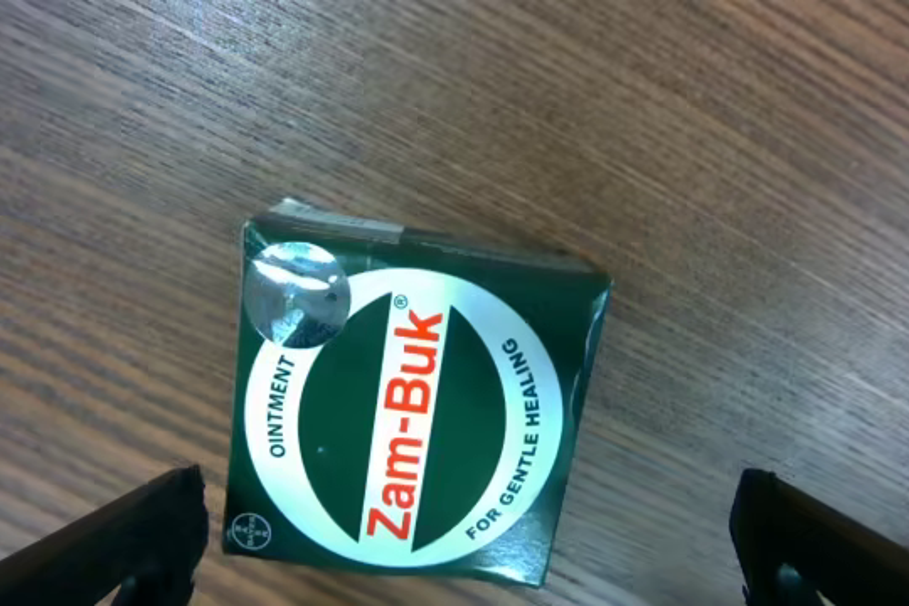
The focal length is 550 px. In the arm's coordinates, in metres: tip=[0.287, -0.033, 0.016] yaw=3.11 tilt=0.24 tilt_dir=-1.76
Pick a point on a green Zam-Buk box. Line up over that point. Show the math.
Green Zam-Buk box: pixel (421, 335)
Spot straight below the gripper: (466, 489)
Offset right in the image ~ -0.008 m
Offset up in the image ~ 0.028 m
Image right, in the arm's axes = (cos(yaw), sin(yaw)) = (cos(3.11), sin(3.11)) = (-1.000, 0.032)
Image up, in the arm's axes = (-sin(yaw), cos(yaw)) = (-0.032, -1.000)
Move = offset right * image right + offset up * image up = -0.008 * (-1.000, 0.032) + 0.028 * (-0.032, -1.000) = (0.007, -0.028) m
New position = tip + move = (0.287, -0.033) + (0.007, -0.028) = (0.294, -0.061) m
Length of the move = sqrt(0.007**2 + (-0.028)**2) = 0.029 m
Lined up before the move (within 0.02 m)? 0.029 >= 0.02, so no
